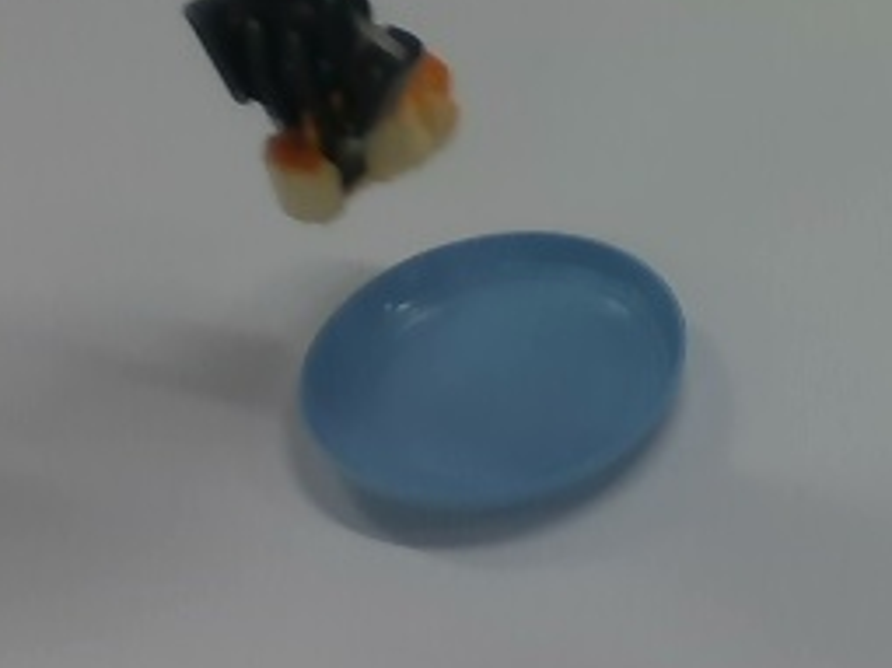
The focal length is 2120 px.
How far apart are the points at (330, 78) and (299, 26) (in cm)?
3.9
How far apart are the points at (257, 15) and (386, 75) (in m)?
0.074
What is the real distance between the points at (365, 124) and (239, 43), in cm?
8.5
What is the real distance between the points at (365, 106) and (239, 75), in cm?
8.1
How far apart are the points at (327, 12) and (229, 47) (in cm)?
8.4
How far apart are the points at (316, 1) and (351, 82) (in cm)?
6.0
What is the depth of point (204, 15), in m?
1.042
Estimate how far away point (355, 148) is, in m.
1.048
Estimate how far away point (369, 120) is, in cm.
101.5
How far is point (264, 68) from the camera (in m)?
1.029
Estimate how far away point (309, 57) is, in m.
1.004
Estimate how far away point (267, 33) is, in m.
1.017
